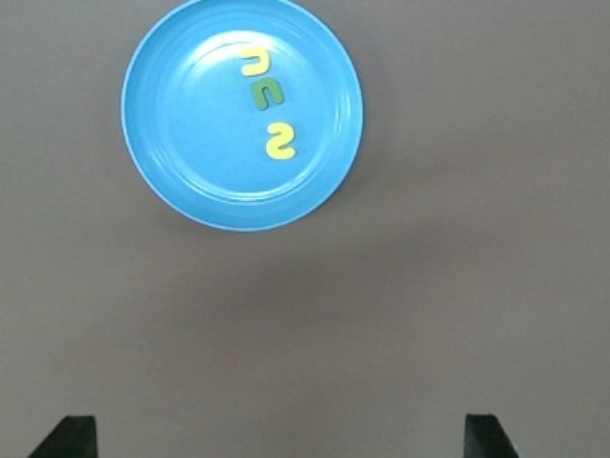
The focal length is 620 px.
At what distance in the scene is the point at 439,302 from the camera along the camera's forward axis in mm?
585

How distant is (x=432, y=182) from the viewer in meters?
0.552

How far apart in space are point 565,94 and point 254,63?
272 millimetres

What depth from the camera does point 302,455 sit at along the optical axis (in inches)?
24.74

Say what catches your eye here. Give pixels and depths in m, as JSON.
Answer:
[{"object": "blue plate", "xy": [241, 110], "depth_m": 0.524}]

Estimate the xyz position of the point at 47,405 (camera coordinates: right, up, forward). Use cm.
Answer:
(-24.5, -16.7, 60.7)

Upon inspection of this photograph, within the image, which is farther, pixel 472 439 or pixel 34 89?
pixel 34 89

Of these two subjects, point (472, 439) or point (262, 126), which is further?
point (262, 126)

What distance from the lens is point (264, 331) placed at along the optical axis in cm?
58.9

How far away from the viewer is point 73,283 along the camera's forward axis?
572mm

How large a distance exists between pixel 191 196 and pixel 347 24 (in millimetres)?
197

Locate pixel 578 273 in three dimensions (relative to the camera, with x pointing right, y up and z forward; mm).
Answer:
(258, -42, 580)

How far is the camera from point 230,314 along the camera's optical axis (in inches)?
22.99

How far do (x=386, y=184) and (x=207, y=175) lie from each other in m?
0.157

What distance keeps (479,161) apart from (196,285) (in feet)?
0.913

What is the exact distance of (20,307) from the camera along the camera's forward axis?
1.895 feet

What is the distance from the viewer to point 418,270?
1.889ft

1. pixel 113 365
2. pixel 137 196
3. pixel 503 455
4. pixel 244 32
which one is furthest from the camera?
pixel 113 365
